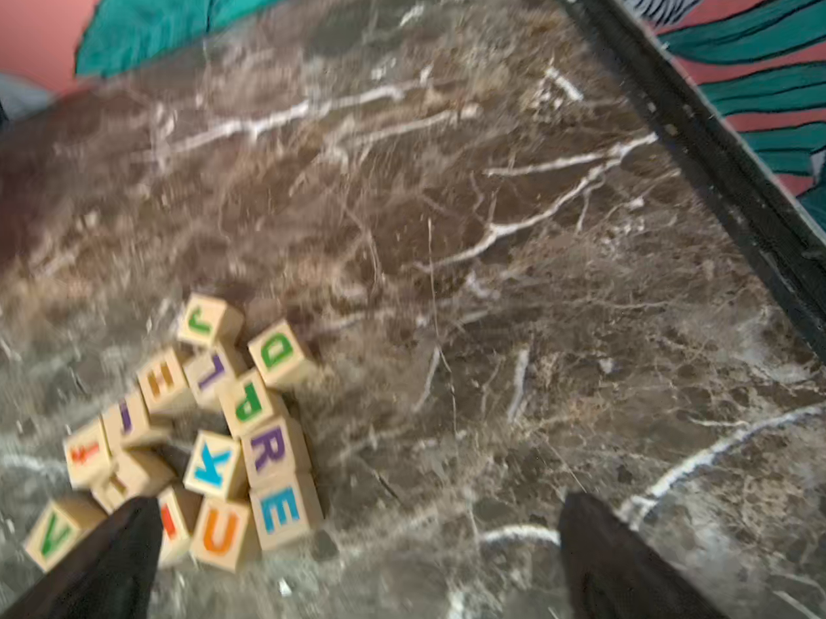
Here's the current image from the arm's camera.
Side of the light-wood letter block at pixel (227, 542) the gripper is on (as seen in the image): right
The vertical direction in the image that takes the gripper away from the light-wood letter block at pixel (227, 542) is up.
